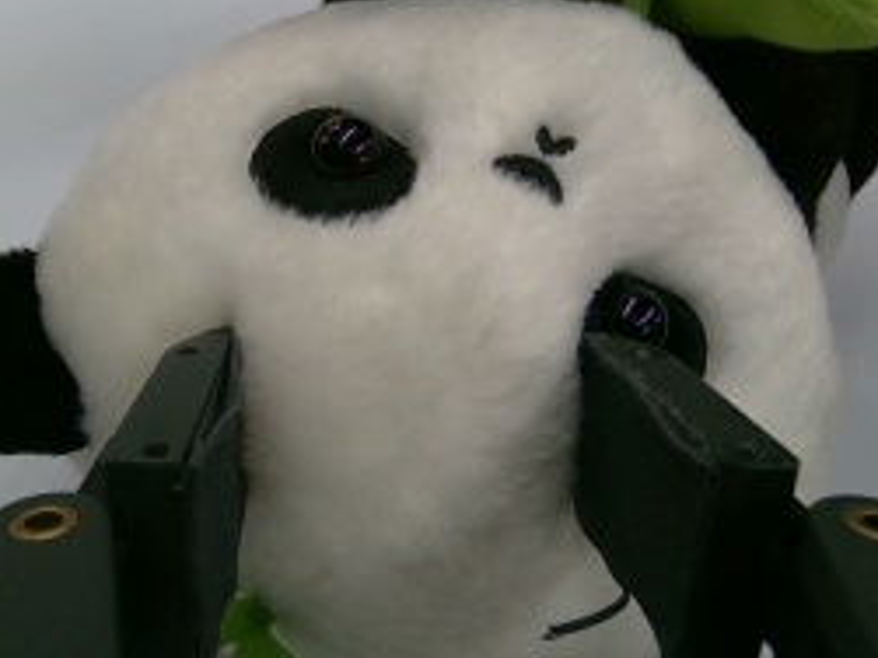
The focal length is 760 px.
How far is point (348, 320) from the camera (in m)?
0.117
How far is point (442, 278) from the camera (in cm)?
11.5
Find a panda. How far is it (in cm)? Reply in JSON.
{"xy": [452, 180], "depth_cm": 12.0}
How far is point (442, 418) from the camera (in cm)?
10.6
